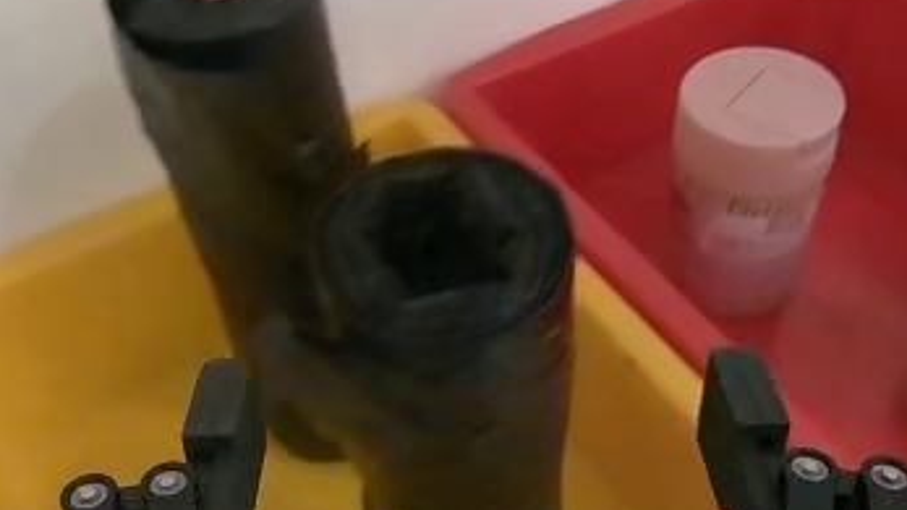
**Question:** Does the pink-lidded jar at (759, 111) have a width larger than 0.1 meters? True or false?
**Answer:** False.

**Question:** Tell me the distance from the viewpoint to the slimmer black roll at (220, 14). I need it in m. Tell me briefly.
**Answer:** About 0.220 meters from the camera.

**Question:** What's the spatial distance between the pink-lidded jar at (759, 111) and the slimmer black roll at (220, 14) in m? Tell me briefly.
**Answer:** Close to 0.174 meters.

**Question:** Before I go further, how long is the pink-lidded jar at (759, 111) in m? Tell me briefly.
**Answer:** Best guess, 0.090 meters.

